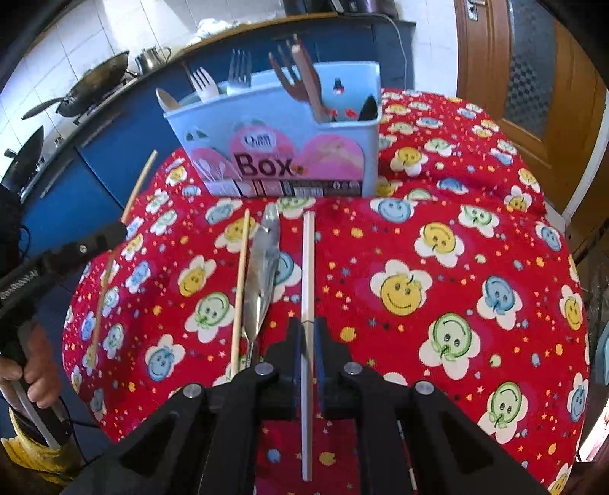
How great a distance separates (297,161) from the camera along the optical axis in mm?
175

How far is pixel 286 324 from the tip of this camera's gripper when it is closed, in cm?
1.8

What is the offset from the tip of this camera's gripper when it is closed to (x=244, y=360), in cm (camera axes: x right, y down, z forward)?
(-3.9, 2.3, 0.4)

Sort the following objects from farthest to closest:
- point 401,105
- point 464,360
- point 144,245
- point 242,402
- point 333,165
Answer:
point 401,105, point 144,245, point 333,165, point 464,360, point 242,402

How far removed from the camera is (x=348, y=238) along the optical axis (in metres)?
0.165

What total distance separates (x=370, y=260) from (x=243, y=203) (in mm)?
137

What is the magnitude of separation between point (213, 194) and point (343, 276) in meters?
0.182

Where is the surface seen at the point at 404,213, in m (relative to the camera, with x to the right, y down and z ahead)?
(0.077, -0.040, 0.167)

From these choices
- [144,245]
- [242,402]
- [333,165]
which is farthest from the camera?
[144,245]

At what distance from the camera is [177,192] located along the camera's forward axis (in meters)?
0.291

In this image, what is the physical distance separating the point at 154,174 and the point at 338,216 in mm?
654

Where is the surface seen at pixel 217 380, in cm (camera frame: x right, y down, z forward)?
(-5.6, 7.4, 12.9)

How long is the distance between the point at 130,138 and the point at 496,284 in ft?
2.568

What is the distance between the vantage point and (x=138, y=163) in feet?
1.646

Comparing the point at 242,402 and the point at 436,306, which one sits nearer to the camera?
the point at 242,402

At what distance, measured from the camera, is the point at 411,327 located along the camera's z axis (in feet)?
0.401

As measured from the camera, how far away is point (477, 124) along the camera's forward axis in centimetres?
23.7

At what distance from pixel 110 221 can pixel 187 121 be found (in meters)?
0.623

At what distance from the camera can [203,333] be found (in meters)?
0.151

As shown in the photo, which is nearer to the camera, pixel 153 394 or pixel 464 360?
pixel 464 360

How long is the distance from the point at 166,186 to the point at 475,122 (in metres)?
0.496

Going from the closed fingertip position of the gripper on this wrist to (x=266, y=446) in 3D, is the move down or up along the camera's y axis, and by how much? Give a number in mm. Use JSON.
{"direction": "down", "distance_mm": 67}

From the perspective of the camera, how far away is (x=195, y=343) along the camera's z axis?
0.147m

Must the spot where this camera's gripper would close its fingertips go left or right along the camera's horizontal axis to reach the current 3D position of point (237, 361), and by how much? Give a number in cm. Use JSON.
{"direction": "left", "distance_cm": 4.3}

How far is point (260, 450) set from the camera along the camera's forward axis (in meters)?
0.100

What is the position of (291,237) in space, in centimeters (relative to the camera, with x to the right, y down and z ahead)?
(-1.1, -2.1, 17.7)

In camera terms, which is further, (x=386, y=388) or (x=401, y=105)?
(x=401, y=105)
